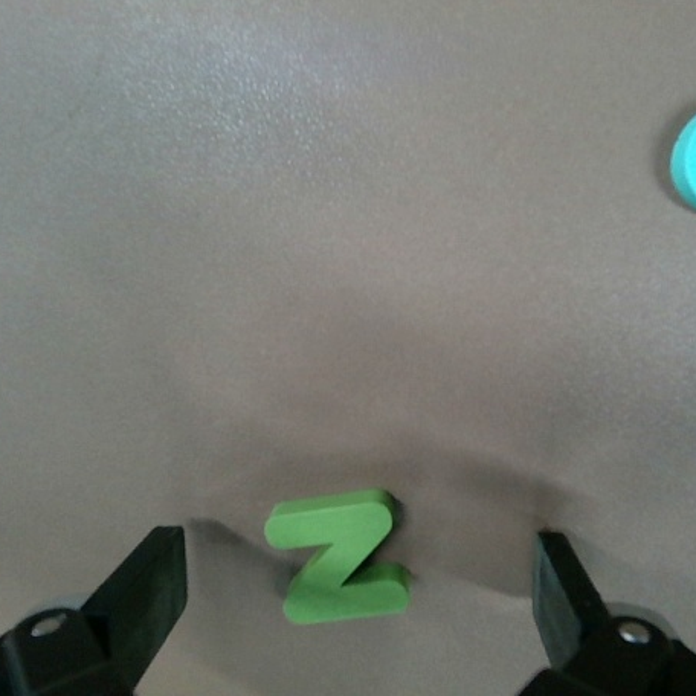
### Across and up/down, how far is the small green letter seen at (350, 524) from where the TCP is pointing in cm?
Left: 0.1 centimetres / up: 1.9 centimetres

